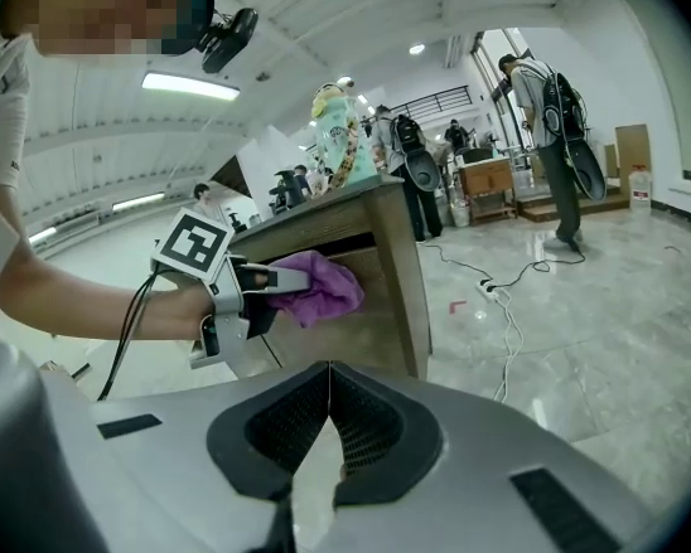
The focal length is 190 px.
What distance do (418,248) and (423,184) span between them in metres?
0.703

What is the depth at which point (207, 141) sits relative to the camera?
8.400 feet

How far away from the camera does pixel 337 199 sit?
0.784 ft

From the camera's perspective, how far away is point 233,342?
179 millimetres

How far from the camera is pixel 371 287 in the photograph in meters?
0.290

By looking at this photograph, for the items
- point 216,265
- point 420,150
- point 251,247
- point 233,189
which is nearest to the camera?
point 216,265

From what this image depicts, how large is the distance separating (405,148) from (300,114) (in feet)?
8.776

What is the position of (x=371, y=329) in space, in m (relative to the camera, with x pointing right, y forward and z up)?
(0.046, 0.329, -0.093)

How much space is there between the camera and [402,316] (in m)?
0.292

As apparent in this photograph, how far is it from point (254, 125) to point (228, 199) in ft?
8.610

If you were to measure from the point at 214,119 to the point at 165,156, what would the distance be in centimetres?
131.5

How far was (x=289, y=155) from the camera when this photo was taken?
10.847ft

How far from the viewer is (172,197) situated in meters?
3.636

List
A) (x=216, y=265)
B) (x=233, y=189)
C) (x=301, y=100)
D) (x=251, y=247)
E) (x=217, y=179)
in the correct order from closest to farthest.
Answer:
(x=216, y=265) < (x=251, y=247) < (x=301, y=100) < (x=217, y=179) < (x=233, y=189)

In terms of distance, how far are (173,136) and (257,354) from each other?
146.16 inches

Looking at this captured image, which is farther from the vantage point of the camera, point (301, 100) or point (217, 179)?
point (217, 179)

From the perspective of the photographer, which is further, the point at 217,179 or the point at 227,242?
the point at 217,179

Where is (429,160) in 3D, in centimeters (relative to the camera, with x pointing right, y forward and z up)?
(87.1, 168.8, 116.8)

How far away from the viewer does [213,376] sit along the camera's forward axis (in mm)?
1138

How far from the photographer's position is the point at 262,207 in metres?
3.685

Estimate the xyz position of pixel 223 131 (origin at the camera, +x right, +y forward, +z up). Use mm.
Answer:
(-2057, 2400, 2505)

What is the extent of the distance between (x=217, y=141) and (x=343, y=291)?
14.240 feet

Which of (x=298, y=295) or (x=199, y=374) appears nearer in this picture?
(x=298, y=295)
